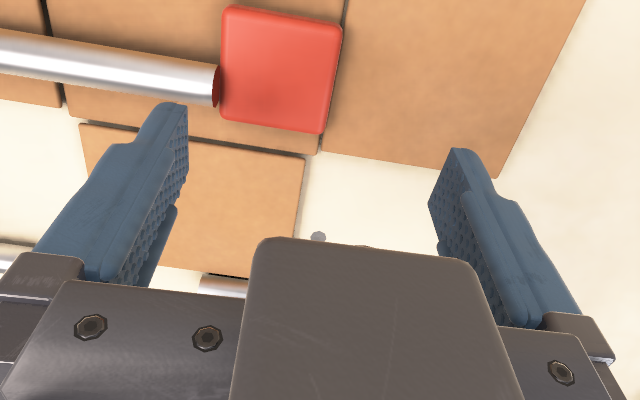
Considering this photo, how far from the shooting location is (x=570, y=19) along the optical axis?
0.16 meters

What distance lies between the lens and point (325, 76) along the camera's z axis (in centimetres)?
17.2

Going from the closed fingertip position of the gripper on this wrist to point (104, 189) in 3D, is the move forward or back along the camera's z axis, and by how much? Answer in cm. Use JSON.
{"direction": "back", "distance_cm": 5.5}

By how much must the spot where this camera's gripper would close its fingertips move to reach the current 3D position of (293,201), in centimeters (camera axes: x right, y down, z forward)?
(-1.3, 1.6, 6.3)

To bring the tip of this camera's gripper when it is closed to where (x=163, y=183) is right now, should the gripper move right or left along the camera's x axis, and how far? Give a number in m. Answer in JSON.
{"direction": "left", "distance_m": 0.045}

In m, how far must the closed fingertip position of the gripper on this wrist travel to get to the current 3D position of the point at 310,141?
0.05

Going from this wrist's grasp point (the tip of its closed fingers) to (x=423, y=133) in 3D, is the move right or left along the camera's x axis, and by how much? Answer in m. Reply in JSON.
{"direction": "right", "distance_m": 0.049}

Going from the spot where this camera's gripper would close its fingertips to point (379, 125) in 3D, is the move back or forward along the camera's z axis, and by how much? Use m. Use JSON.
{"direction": "forward", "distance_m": 0.036}

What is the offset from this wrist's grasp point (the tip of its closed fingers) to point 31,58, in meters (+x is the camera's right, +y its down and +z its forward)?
(-0.111, -0.039, 0.005)

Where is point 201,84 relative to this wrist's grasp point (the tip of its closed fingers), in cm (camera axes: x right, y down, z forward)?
(-4.6, -3.0, 1.0)

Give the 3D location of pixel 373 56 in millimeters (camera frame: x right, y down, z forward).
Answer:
(22, -60, 175)

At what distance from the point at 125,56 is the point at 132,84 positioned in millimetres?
11

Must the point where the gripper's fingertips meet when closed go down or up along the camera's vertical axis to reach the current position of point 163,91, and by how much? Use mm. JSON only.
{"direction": "up", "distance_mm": 28}

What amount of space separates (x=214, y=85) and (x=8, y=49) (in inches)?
3.10

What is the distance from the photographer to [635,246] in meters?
0.24

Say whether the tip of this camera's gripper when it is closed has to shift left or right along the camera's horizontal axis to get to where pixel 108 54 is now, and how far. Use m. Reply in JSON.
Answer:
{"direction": "left", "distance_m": 0.082}

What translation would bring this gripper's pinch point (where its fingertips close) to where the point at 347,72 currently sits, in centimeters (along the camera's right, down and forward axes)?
(1.3, -3.9, 2.2)

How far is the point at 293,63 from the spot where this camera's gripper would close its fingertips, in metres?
0.04

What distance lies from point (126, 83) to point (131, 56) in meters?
0.01

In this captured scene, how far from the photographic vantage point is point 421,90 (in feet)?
0.60
